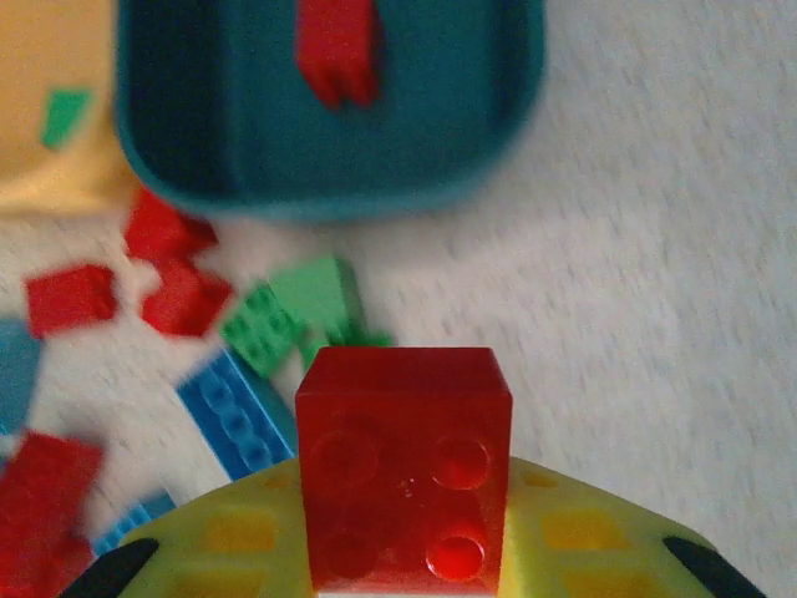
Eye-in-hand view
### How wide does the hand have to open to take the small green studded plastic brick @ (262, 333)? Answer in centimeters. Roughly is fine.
The small green studded plastic brick @ (262, 333): about 3 cm.

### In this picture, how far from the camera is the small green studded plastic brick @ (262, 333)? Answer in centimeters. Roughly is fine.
Approximately 22 cm.

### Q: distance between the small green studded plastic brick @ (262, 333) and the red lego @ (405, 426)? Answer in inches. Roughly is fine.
Straight line: 6 in.

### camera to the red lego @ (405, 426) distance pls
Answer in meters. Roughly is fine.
Estimated at 0.07 m.

